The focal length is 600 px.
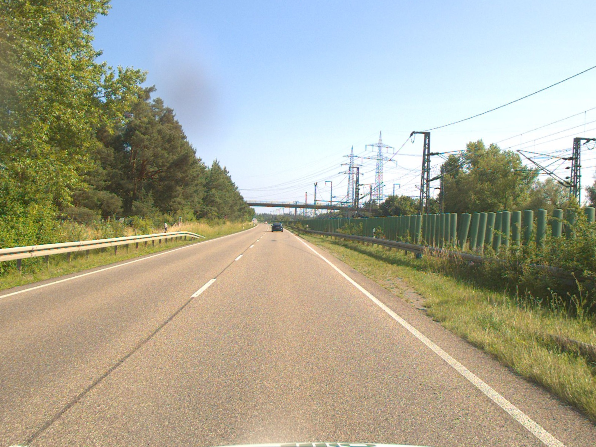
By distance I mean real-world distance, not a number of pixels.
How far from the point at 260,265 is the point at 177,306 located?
10.7 m

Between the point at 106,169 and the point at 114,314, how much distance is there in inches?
2370

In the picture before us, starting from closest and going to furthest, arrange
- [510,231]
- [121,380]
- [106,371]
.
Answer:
1. [121,380]
2. [106,371]
3. [510,231]

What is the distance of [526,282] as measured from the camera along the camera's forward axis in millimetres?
13259

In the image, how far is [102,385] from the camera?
5.53 metres

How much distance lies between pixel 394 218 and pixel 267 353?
24.9m

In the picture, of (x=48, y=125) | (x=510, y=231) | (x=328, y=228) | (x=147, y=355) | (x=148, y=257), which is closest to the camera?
(x=147, y=355)

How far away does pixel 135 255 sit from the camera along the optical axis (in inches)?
1017

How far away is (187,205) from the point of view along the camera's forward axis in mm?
77328

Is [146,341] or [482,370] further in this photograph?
[146,341]

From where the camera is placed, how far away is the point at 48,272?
58.4 ft

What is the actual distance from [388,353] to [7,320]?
5.84 metres

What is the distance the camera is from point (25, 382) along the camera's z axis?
5.65 m

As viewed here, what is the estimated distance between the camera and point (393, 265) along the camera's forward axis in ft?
75.4

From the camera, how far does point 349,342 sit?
7.74 m

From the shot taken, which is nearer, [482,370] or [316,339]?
[482,370]

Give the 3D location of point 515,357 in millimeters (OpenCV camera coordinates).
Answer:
(2434, 1424, 6735)

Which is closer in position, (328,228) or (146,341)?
(146,341)

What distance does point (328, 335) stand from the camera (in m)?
8.24

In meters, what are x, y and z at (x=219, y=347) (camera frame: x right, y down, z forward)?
(-0.97, 1.47, 7.46)

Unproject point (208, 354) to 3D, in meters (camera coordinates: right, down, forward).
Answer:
(-1.04, 1.44, 6.98)

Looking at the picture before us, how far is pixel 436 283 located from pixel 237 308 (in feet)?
20.5

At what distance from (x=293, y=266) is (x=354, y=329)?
12150 millimetres
